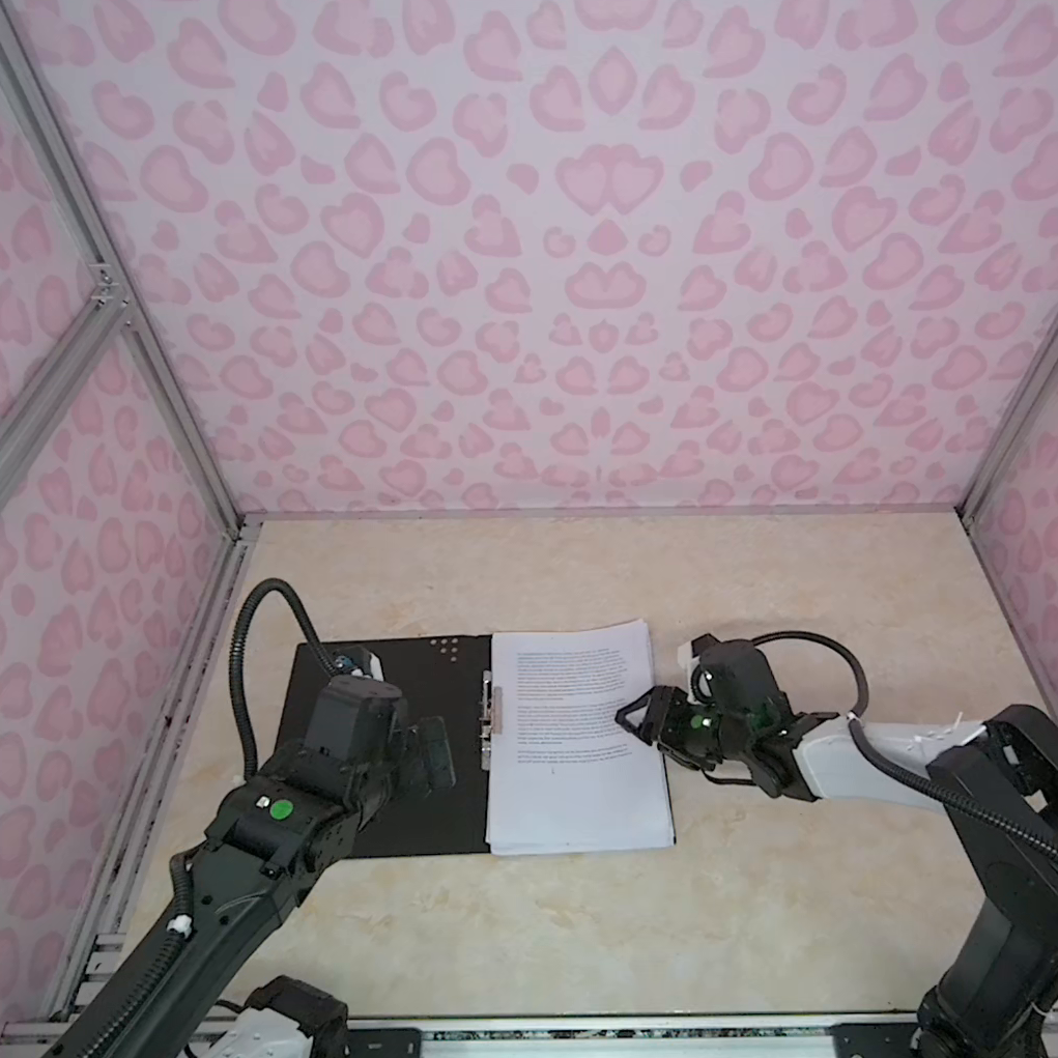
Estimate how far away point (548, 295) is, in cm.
99.6
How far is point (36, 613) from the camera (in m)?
0.84
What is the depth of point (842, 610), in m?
1.11
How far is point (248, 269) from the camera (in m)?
0.96
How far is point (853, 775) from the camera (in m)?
0.64
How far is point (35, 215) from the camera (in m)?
0.83
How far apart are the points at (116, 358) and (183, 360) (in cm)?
8.7
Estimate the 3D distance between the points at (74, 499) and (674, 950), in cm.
84.6
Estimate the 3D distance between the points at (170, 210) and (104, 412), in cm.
25.5
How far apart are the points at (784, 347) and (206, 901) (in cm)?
92.7
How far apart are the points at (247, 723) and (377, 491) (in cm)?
70.4
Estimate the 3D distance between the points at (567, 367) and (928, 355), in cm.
49.3
